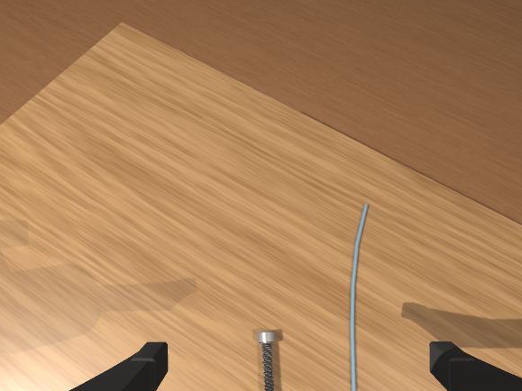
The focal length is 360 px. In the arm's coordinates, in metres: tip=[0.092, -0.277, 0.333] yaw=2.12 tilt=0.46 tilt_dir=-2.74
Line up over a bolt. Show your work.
Bolt: pixel (267, 359)
Going straight down, the gripper lands at: (265, 368)
Error right in the picture ≈ 0.001 m
Error up in the picture ≈ 0.010 m
Picture right, in the arm's axes = (cos(yaw), sin(yaw)) = (cos(2.12), sin(2.12)) = (-0.522, 0.853)
Picture up, in the arm's axes = (-sin(yaw), cos(yaw)) = (-0.853, -0.522)
Move = error right × picture right + error up × picture up = 0.001 × (-0.522, 0.853) + 0.010 × (-0.853, -0.522) = (-0.009, -0.004) m
Goal = tip + move = (0.092, -0.277) + (-0.009, -0.004) = (0.083, -0.281) m
Length of the move = √((-0.009)² + (-0.004)²) = 0.010 m
Lined up already (within 0.02 m)? 0.010 < 0.02, so yes
